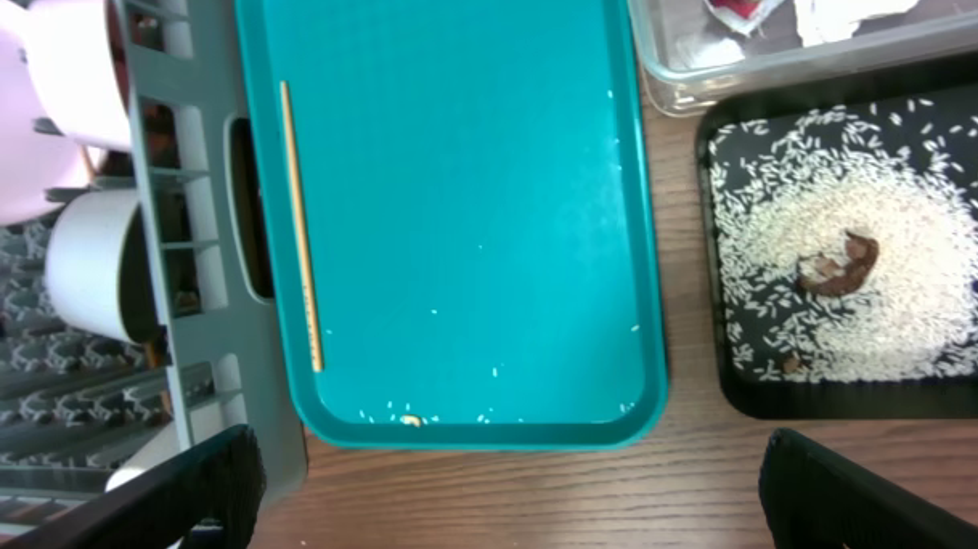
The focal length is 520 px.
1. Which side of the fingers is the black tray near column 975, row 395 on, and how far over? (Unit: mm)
right: 264 mm
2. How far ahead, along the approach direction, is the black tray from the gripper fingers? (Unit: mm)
166 mm
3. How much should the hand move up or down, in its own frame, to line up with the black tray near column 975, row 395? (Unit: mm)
down: 119 mm
